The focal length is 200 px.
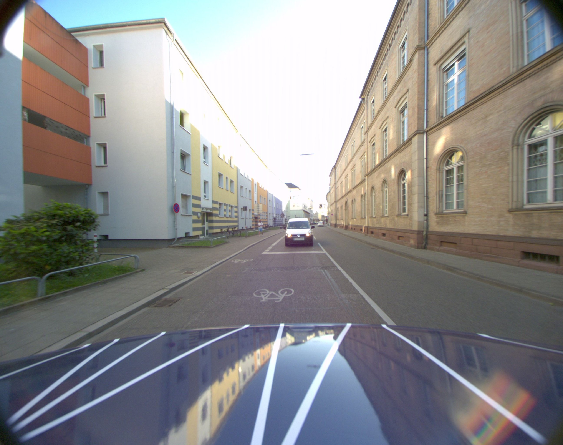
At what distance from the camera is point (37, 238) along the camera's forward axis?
14.0 ft

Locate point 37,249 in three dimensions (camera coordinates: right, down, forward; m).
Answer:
(-5.52, 0.56, 4.45)

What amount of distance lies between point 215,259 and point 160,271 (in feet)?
8.28

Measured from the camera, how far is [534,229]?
5.74 meters

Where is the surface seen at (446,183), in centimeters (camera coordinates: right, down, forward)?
(746, -188, 902)

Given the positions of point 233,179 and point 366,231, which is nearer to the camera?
point 366,231

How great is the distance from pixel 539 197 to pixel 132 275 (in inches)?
490

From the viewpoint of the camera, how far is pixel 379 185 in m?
15.9

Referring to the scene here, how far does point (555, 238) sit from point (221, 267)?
10.2 metres

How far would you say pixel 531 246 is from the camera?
18.8 feet

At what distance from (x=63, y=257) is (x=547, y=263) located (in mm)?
12692

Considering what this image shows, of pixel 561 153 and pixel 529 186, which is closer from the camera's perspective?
pixel 561 153

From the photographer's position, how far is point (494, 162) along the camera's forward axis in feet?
22.3

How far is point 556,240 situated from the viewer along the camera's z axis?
529 cm

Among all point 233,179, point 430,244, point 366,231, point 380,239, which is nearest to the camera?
point 430,244

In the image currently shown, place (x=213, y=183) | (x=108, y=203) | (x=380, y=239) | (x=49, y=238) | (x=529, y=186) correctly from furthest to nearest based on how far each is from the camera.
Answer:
(x=213, y=183), (x=380, y=239), (x=108, y=203), (x=529, y=186), (x=49, y=238)

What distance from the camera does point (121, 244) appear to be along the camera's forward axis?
11.4 metres

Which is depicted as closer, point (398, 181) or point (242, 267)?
point (242, 267)

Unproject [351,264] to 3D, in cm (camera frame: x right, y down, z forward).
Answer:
(264, 153, 763)

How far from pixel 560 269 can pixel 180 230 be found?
602 inches

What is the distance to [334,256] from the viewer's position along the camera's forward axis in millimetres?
9193

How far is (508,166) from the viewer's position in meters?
6.35

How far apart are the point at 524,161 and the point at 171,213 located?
14843 mm
